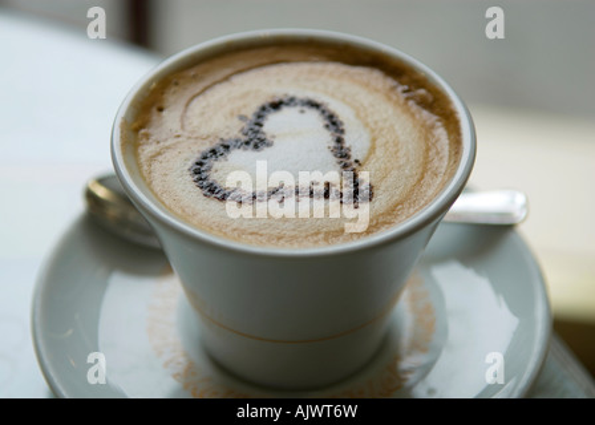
How long is the cup rim, measured along its longest visible side? Answer in centimetres.
Best guess, 8.7 centimetres.

How long is the white saucer, measured along its longest visible side? Answer in centimetres.
Best guess, 14.5 centimetres.

Depth of the cup rim from the viewer? Answer in centimetres.
Depth: 24.5 centimetres.

Can the hand, opened 12 centimetres, get around the white coffee cup? (Y/N)
Y

Which of these two is further from the camera: the white saucer, the white coffee cup?
It's the white saucer.

From the white saucer at <419, 355>, how far is the cup rim at <308, 251>? Answer in centimetres.
Somewhere around 6.7 centimetres.

